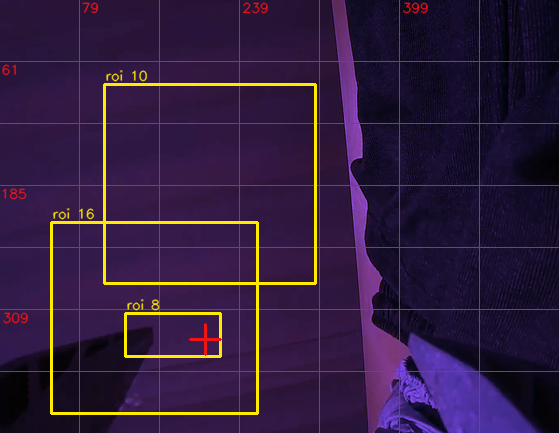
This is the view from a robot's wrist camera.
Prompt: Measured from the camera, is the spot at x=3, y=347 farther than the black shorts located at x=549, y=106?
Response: Yes

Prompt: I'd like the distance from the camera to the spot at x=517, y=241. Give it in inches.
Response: 6.0in

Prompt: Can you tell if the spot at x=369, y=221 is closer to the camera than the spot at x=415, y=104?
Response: No

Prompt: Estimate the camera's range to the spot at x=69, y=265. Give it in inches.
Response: 37.8in

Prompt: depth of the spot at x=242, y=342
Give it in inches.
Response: 43.2in

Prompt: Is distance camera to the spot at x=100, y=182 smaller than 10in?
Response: No

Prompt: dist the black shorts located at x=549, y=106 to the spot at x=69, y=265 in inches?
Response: 41.7in

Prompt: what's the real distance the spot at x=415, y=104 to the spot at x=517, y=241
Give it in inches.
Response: 4.9in

